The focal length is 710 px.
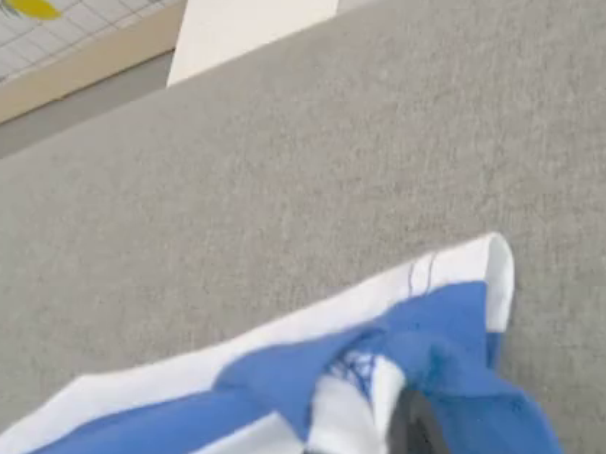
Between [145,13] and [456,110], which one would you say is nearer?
[456,110]

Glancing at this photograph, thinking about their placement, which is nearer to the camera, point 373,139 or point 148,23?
point 373,139

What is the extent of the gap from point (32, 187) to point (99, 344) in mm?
137

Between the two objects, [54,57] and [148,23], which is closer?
[148,23]

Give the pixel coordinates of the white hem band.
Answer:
(350,417)

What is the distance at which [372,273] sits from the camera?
0.623 ft

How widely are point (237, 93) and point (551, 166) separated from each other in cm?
14.7

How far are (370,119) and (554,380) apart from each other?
0.107 meters

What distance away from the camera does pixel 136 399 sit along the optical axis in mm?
210

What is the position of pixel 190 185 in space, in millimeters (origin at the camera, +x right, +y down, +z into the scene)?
(-41, -14, 272)

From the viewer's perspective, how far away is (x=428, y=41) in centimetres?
22.9

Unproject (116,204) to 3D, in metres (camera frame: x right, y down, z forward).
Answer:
(-0.075, -0.008, 0.300)

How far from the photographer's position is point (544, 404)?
0.474ft

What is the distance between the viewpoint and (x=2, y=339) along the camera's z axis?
30.6cm

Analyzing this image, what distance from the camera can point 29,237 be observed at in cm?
33.6

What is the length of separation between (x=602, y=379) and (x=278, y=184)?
0.128 m

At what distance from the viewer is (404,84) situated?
22.4 cm

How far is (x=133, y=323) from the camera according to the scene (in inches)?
9.82
